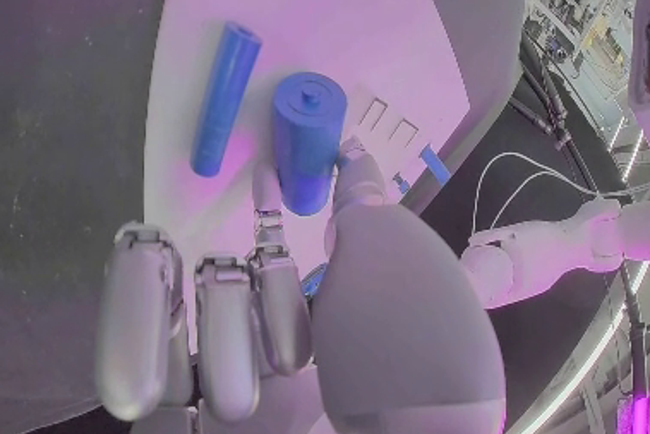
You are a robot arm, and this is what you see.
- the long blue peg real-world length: 48 mm
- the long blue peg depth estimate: 72 mm
